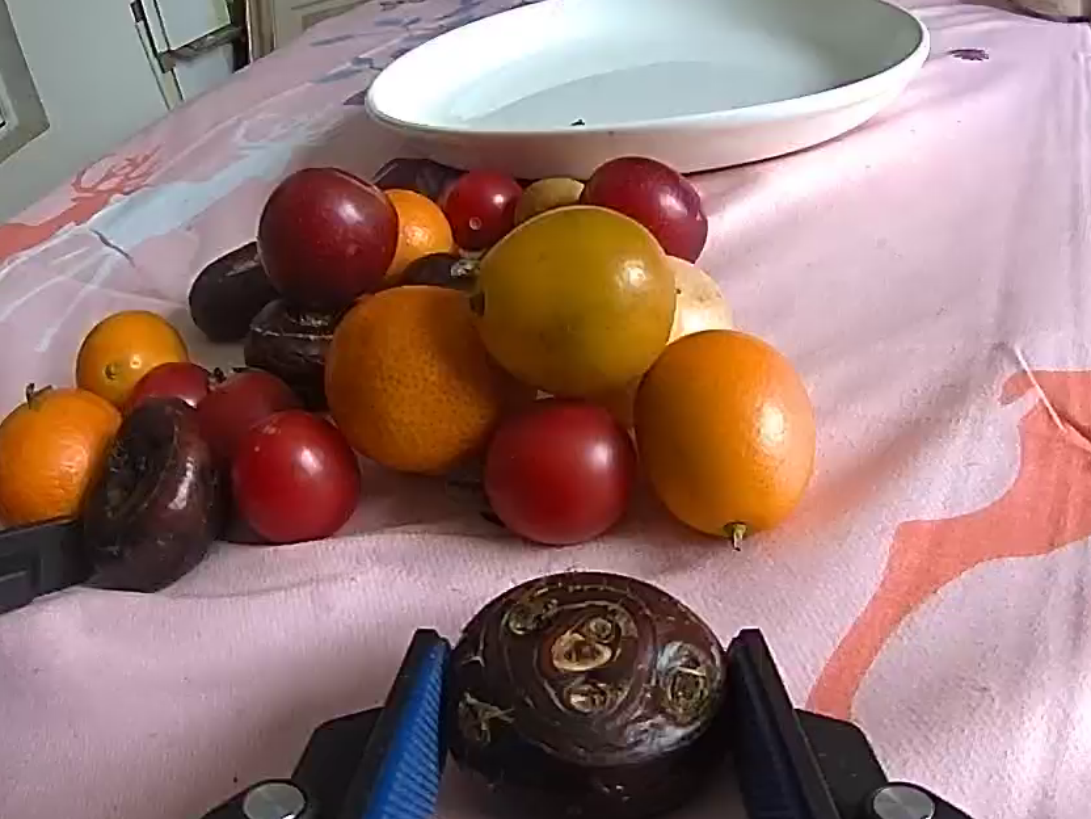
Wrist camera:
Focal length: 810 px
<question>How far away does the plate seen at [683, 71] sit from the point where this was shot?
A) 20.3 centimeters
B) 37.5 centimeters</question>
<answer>B</answer>
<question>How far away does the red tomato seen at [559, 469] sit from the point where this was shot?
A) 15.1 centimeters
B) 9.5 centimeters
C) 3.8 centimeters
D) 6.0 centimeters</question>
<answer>A</answer>
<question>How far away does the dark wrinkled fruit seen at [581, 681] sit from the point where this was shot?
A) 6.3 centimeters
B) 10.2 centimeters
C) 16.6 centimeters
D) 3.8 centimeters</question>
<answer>B</answer>
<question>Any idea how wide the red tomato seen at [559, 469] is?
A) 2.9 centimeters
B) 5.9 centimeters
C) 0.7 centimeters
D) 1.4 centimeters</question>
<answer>A</answer>
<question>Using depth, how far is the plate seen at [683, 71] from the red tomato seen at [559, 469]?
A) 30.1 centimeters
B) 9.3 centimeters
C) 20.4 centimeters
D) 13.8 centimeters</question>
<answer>A</answer>
